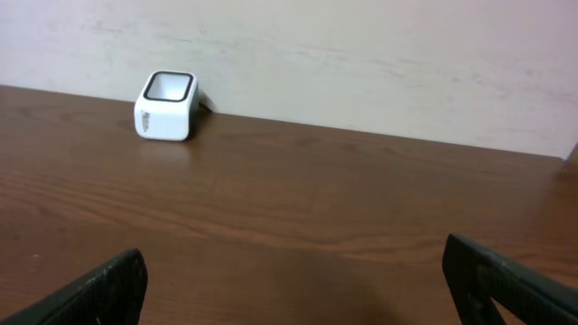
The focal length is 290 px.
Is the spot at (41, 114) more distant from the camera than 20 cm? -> Yes.
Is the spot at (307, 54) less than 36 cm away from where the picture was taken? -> No.
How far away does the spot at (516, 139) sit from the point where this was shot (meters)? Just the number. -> 0.543
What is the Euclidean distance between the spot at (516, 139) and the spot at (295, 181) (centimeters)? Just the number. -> 44.2
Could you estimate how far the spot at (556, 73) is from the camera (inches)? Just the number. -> 19.0
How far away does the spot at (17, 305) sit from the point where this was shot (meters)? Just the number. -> 0.233
